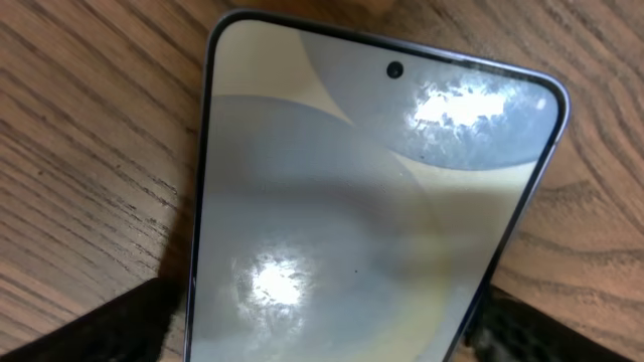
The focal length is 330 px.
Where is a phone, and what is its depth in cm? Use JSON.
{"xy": [378, 141], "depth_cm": 7.5}
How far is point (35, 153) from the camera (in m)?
0.082
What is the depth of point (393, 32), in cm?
7.0
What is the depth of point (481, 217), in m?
0.082
